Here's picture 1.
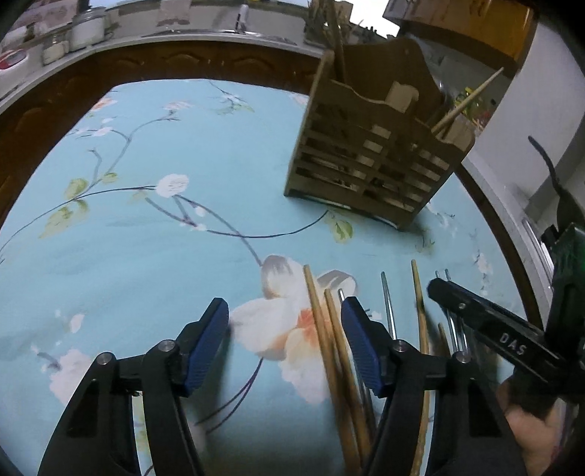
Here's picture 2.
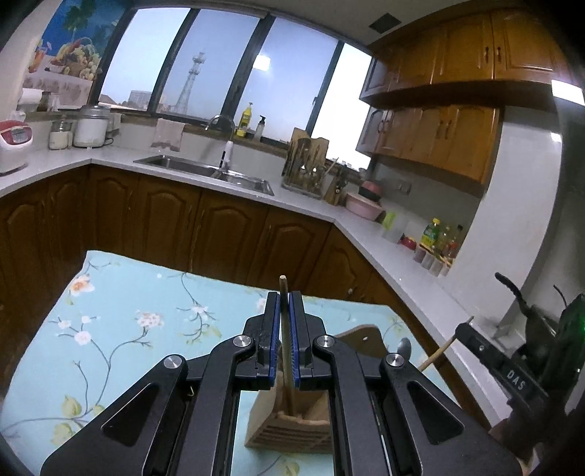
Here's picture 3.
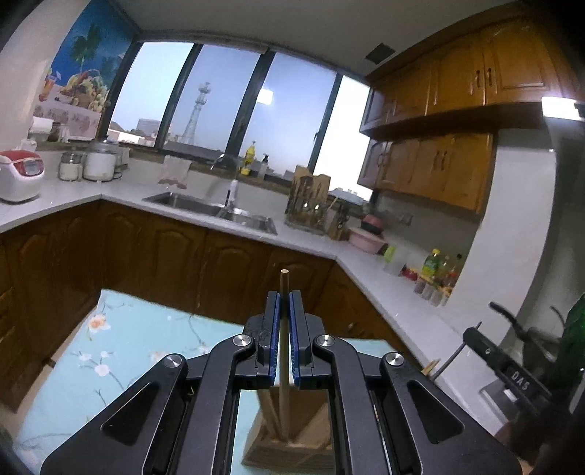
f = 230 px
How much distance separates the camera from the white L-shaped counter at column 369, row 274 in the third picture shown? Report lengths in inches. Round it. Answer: The depth is 41 inches.
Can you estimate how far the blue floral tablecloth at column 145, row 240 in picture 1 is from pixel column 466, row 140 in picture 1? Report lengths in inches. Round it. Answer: Estimated: 11 inches.
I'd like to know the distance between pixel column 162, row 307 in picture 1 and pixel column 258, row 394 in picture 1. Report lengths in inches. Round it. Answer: About 3 inches.
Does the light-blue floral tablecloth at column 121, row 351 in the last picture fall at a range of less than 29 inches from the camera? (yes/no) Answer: yes
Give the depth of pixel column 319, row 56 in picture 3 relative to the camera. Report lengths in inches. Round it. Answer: 58 inches, roughly.
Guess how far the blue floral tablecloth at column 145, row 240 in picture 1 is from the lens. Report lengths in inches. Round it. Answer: Roughly 6 inches from the viewpoint.
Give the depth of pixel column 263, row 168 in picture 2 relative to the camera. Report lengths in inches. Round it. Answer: About 61 inches from the camera.
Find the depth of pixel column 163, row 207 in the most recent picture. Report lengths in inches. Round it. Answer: Its depth is about 43 inches.
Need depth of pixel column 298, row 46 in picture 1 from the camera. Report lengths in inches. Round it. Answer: Roughly 34 inches from the viewpoint.
